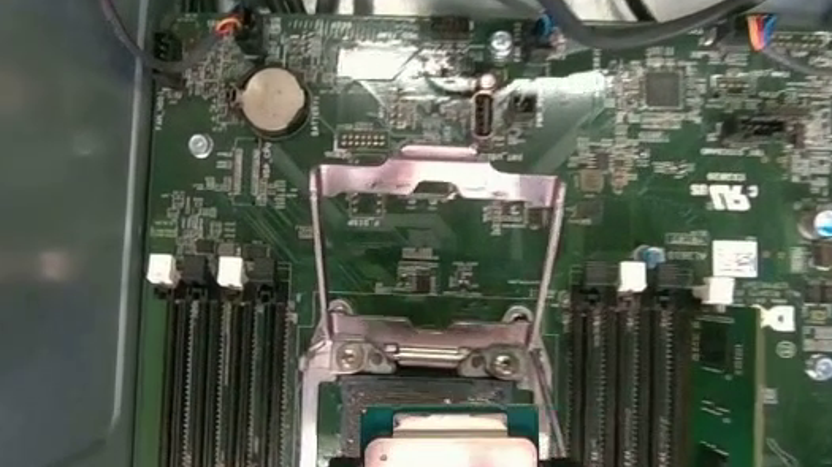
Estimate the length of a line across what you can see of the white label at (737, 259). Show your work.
Real size ≈ 1.4 cm
Edges: (712, 259), (756, 259)
Size in pixels = 756 − 712 = 44 px
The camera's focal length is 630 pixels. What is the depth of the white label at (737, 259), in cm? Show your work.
Distance = focal length × real size / size in pixels = 630 × 1.4 / 44 = 20.0 cm
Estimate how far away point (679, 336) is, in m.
0.187
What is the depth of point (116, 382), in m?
0.188
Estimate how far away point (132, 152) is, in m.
0.194
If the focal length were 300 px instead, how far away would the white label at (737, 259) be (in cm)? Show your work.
Distance = focal length × real size / size in pixels = 300 × 1.4 / 44 = 9.5 cm
